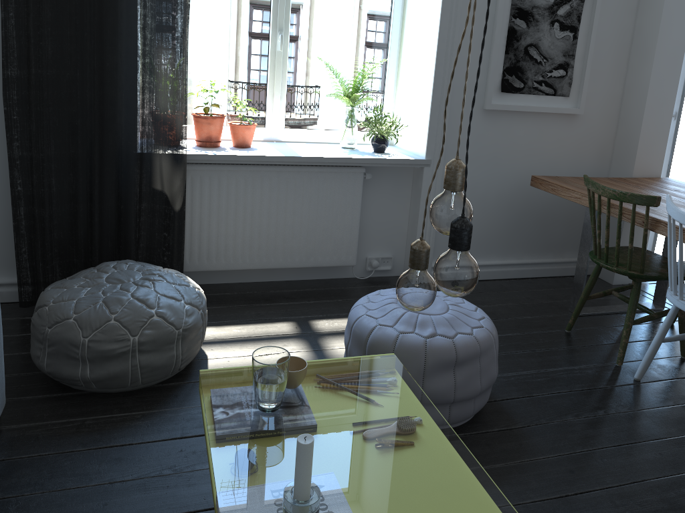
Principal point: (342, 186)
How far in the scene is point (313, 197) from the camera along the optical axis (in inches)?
130

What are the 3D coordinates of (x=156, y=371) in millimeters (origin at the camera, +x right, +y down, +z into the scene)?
(-697, 695, 2213)

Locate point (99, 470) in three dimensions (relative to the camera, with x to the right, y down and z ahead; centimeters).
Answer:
(-75, 88, 182)

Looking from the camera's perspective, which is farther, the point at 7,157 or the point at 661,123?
the point at 661,123

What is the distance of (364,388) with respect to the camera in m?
9.87

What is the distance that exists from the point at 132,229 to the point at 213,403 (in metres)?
8.79

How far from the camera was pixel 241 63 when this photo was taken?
3.48 meters

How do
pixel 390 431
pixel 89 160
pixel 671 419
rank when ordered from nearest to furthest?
pixel 671 419 → pixel 89 160 → pixel 390 431

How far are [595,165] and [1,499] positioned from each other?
11.5ft

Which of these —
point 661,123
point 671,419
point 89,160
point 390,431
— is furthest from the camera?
point 390,431

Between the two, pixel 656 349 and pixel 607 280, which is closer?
pixel 656 349

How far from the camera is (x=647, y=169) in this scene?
3.69 metres

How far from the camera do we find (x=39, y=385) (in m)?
2.24

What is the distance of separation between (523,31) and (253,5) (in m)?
1.58

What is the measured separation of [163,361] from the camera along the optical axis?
2.21 metres

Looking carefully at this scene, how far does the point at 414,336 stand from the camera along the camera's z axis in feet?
6.90

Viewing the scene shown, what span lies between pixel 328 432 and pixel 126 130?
857 cm

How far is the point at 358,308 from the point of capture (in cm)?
231

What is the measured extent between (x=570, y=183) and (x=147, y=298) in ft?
7.58

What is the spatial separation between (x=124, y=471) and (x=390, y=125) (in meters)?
2.27

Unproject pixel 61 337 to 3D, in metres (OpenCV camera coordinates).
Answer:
(-1.01, 0.54, 2.11)

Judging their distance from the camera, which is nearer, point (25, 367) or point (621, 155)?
point (25, 367)

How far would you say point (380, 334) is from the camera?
2.13 m
